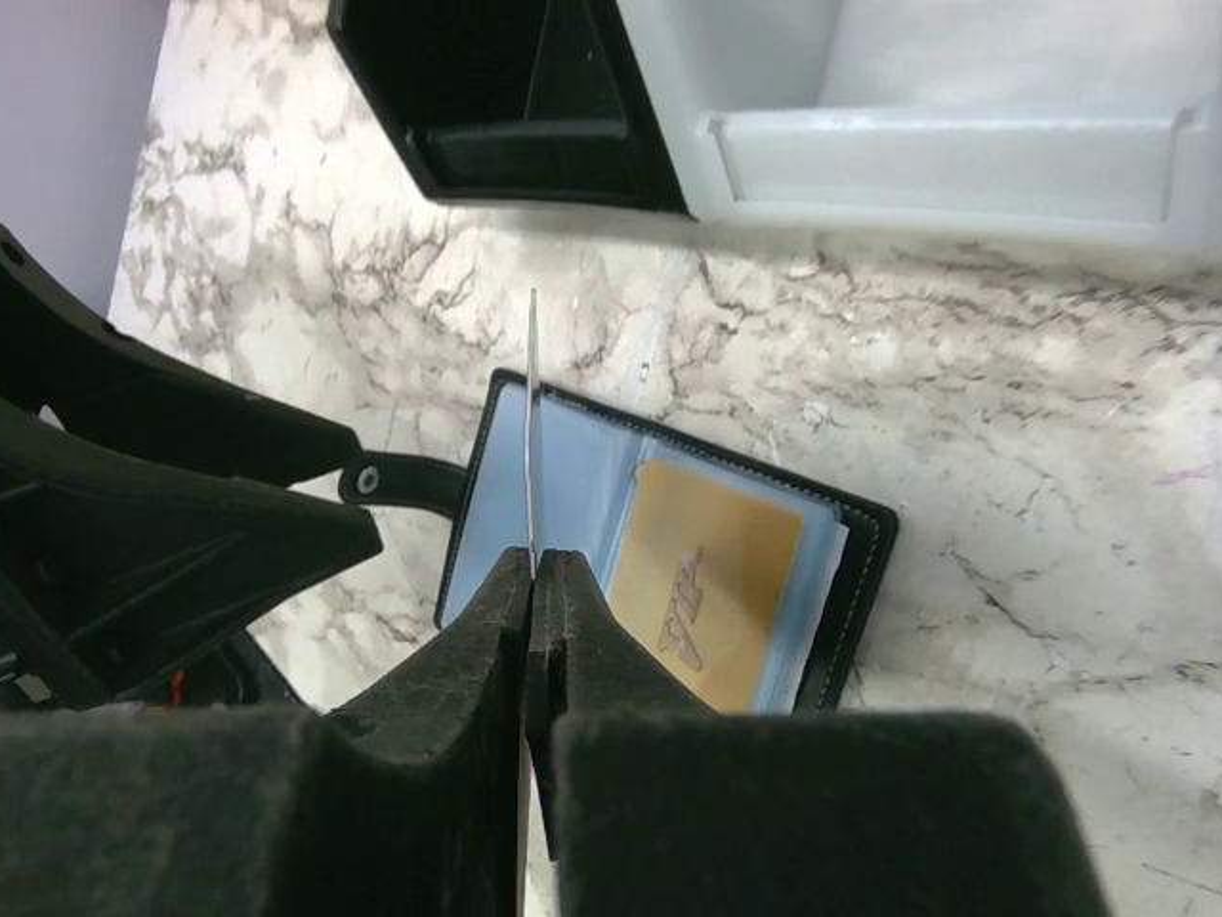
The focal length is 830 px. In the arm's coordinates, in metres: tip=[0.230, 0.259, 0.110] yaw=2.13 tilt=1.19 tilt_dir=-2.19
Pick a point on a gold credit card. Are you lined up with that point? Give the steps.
Gold credit card: at (713, 539)
Spot straight below the gripper: (783, 571)
Gap right in the picture: about -0.020 m
Gap up in the picture: about 0.009 m
Picture right, in the arm's axes = (cos(yaw), sin(yaw)) = (cos(2.13), sin(2.13)) = (-0.531, 0.848)
Picture up, in the arm's axes = (-sin(yaw), cos(yaw)) = (-0.848, -0.531)
Move = gap right * picture right + gap up * picture up = -0.020 * (-0.531, 0.848) + 0.009 * (-0.848, -0.531) = (0.003, -0.022) m
New position = tip + move = (0.230, 0.259) + (0.003, -0.022) = (0.233, 0.237) m
Distance to move = sqrt(0.003^2 + (-0.022)^2) = 0.022 m
Lined up (within 0.02 m)? 0.022 >= 0.02, so no
